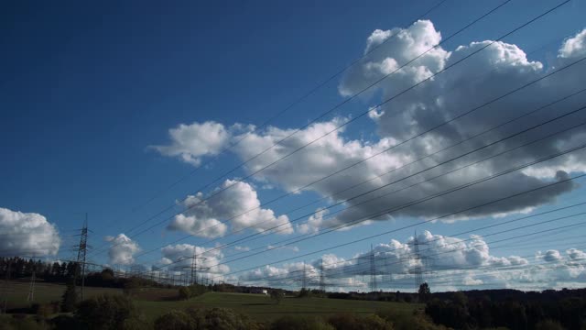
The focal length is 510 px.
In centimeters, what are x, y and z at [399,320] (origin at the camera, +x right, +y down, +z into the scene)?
(1617, 2353, 7656)

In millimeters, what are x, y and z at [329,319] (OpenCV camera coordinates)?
(5415, 23101, 75625)

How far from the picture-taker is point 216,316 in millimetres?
71500

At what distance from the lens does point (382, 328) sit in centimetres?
6912

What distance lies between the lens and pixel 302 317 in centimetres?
7094

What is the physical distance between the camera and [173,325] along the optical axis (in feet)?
226

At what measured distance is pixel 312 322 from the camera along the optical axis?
221ft

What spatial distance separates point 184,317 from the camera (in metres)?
70.2

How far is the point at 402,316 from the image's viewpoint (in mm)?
77625

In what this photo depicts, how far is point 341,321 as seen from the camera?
7325 centimetres

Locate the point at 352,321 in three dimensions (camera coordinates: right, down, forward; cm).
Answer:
(848, 2243, 7256)

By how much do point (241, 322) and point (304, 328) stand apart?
1065 centimetres

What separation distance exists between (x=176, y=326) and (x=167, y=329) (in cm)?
128

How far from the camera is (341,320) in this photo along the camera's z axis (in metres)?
73.4
